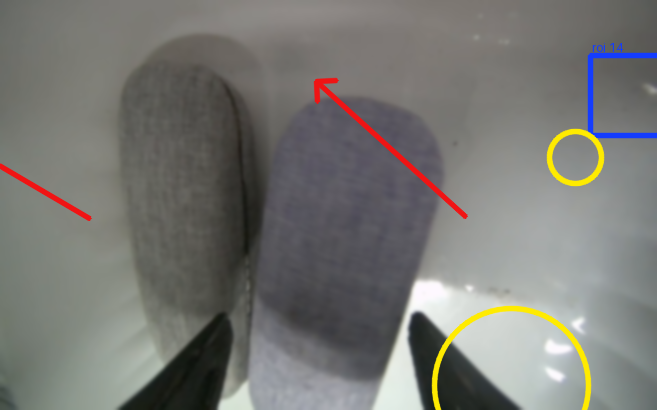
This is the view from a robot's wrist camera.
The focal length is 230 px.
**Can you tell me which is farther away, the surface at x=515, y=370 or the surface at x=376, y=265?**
surface at x=515, y=370

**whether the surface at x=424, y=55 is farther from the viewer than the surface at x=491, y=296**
nope

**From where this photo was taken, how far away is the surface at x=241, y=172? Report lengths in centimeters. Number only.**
10.3

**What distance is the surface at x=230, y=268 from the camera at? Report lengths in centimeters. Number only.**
10.6

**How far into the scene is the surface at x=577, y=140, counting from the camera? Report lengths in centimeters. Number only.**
8.5

